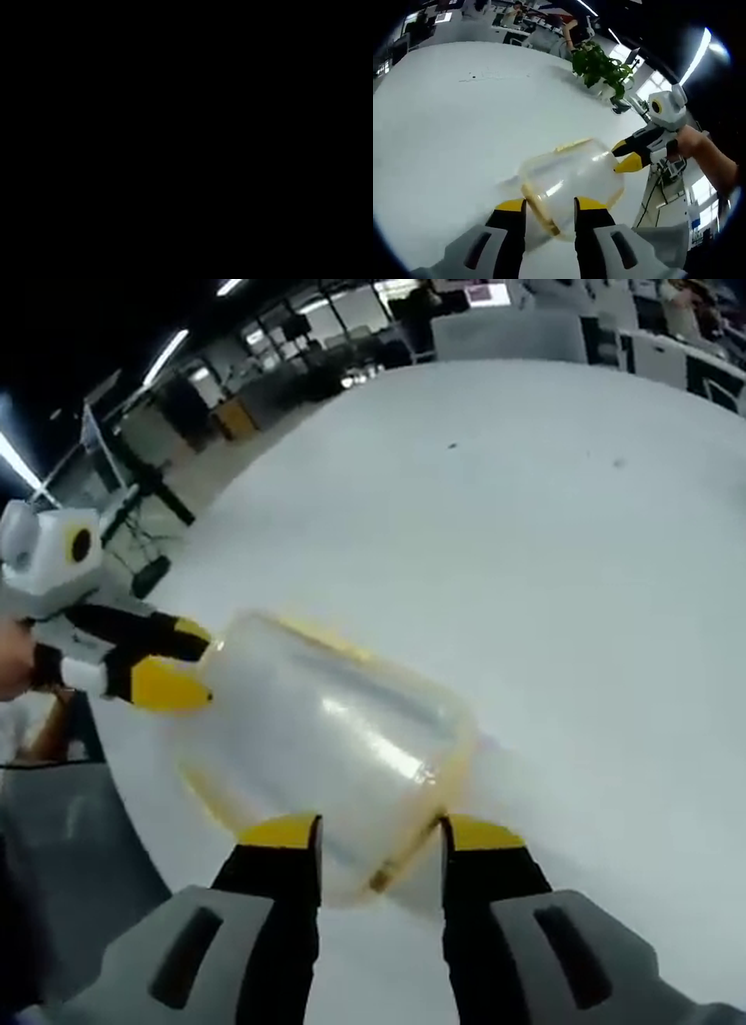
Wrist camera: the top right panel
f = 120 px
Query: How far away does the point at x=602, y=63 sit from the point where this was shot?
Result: About 478 millimeters
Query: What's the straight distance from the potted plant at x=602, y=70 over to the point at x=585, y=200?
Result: About 597 millimeters
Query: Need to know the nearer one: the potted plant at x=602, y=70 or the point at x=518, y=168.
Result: The point at x=518, y=168
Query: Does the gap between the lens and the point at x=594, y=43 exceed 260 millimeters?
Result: Yes
